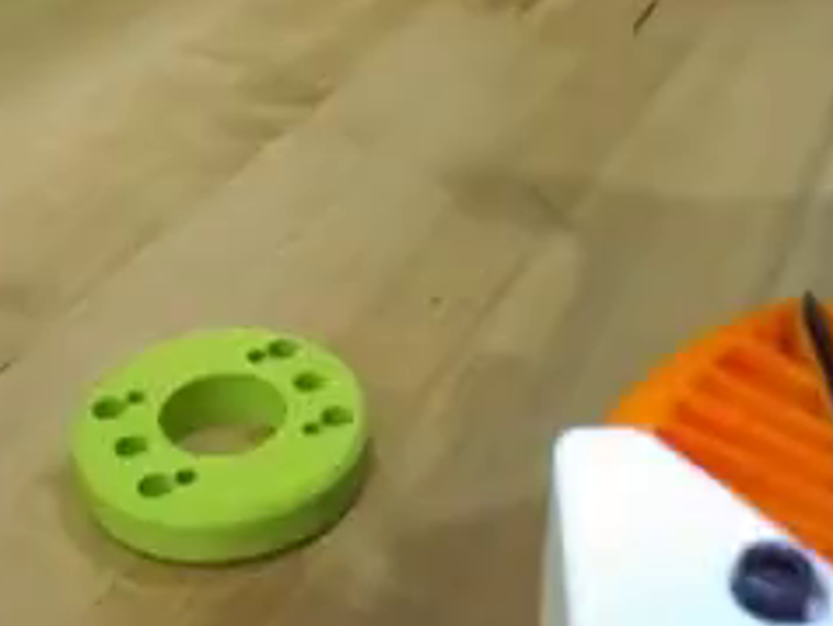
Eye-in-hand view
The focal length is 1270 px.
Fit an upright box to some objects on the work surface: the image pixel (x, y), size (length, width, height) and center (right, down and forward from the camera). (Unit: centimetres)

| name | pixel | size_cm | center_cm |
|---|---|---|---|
| green plastic ring | [239, 442] | [8.6, 8.1, 2.1] | [-5.9, 4.3, 39.8] |

